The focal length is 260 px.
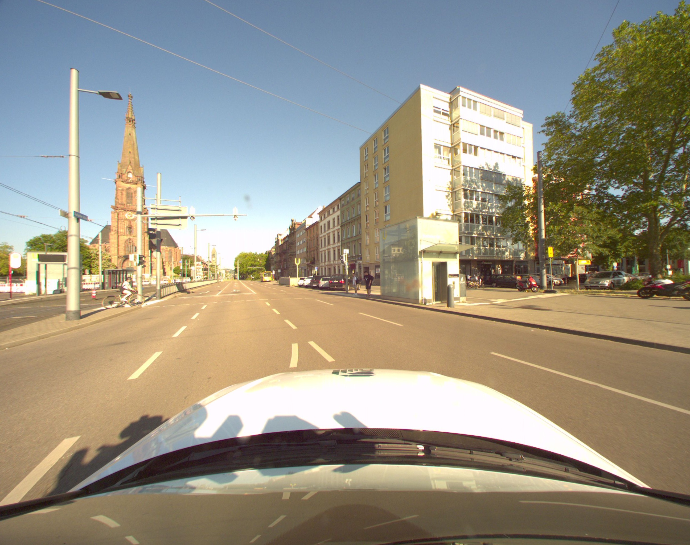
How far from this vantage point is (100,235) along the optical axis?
107 feet

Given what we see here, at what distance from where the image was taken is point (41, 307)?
15911 mm

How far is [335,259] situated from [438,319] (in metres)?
46.3

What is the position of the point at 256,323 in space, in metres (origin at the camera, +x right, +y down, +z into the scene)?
(-2.99, 1.66, 8.24)

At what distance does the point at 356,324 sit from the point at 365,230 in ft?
115

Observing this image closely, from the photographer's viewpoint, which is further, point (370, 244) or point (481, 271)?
point (370, 244)

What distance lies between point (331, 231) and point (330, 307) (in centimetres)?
4526

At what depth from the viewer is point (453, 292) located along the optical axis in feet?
44.3

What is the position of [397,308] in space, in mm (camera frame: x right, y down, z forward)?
(2107, 1675, 11555)

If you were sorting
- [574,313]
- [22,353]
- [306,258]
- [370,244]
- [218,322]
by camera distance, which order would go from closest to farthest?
[22,353] → [218,322] → [574,313] → [370,244] → [306,258]

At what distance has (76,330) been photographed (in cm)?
794

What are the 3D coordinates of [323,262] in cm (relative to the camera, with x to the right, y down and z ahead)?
(-649, -207, 6234)

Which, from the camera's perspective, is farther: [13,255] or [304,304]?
[13,255]

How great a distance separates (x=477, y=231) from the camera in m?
30.4

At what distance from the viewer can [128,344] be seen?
240 inches

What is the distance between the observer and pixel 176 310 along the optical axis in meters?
12.0

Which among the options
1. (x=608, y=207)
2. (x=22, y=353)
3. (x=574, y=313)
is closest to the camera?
(x=22, y=353)

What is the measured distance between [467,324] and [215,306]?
11.7 metres

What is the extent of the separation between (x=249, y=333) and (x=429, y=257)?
9.24 m

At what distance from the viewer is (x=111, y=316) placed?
33.4 feet

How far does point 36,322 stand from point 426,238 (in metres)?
16.7

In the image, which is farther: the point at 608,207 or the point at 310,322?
the point at 608,207

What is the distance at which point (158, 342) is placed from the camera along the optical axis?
6.27m
